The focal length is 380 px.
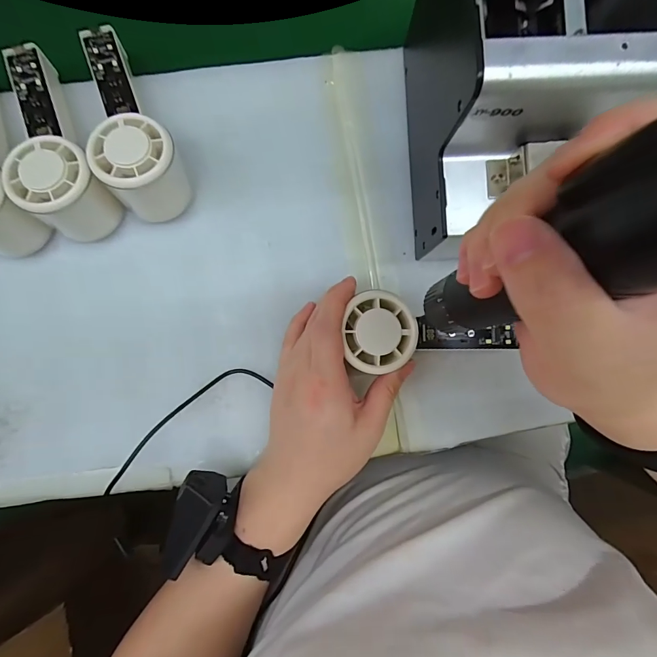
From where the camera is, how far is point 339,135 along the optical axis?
0.322 meters

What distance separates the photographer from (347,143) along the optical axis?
0.321 m

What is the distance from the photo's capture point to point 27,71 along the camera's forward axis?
291 mm

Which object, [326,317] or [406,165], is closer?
[326,317]

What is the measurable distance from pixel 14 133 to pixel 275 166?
0.745ft

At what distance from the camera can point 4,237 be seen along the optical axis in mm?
283

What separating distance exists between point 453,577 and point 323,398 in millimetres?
131

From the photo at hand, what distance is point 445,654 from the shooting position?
0.631 feet

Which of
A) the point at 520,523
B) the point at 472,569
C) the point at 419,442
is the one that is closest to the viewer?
the point at 472,569

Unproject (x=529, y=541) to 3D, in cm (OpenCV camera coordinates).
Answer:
(13.0, 13.8, 24.6)

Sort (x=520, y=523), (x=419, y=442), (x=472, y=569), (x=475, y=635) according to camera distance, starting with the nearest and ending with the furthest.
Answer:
(x=475, y=635), (x=472, y=569), (x=520, y=523), (x=419, y=442)

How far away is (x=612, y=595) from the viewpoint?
0.662 ft

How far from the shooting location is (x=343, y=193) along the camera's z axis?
31.9 centimetres

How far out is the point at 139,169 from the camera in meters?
0.259

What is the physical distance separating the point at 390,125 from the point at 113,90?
0.217 metres

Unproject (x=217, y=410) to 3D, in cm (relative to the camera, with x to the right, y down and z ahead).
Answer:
(-9.1, 6.7, 31.3)

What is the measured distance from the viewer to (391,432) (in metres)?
0.314

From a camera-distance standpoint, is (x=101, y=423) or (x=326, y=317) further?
(x=101, y=423)

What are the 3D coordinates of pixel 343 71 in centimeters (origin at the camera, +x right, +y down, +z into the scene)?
(1.2, -21.7, 32.0)

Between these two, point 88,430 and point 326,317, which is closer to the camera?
point 326,317

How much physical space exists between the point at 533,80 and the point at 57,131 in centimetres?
31.7

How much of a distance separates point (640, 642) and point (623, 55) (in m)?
0.275
